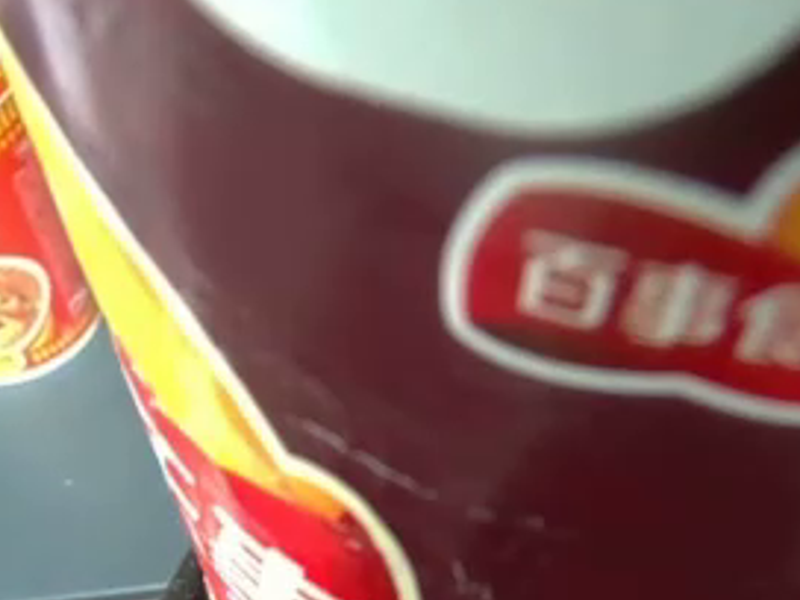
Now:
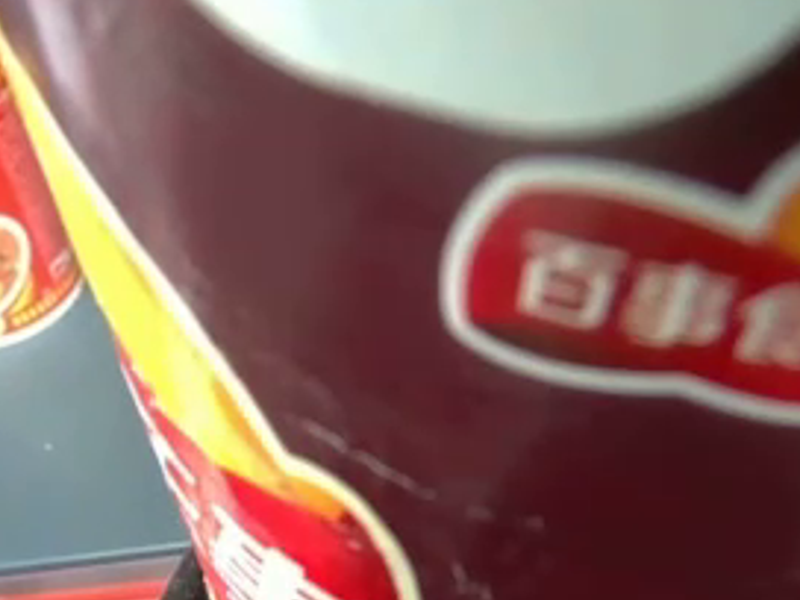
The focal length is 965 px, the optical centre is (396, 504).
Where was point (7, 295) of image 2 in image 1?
[27, 333]
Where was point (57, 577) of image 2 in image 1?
out of view
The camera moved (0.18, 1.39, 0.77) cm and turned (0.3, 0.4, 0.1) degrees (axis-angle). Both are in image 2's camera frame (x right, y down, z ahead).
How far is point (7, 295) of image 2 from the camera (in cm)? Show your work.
Same point in image 1: (27, 333)
Lens distortion: small
Without the rotation = (27, 333) rotated by (-0.3, -0.4, -0.1) degrees = (19, 338)
Shift in y = 338 - 295 = 43 px
Pixels from centre = 338 - 504 = -166 px
Depth = (focal length × move down - pixels from centre × move ahead) / shift = (965 × 1.39 - (-166) × 0.77) / 43 = (1341.35 - (-127.82)) / 43 = 1469.17 / 43 = 34.2 cm
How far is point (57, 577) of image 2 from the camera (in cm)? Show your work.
Same point in image 1: out of view, so can't triangulate
Depth by eye ≈ 29.8 cm
